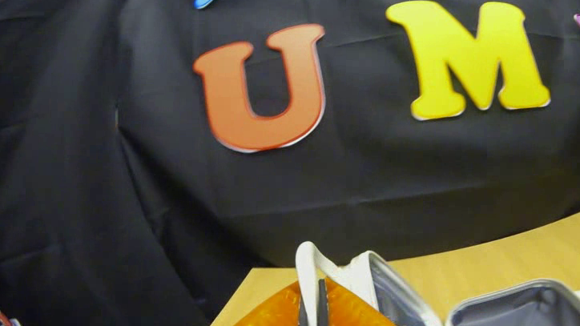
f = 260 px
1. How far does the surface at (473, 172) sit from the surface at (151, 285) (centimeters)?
about 75.5 cm
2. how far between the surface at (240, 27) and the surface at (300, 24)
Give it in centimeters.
about 13.9 cm
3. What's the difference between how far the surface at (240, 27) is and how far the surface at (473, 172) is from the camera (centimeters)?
about 9.2 cm
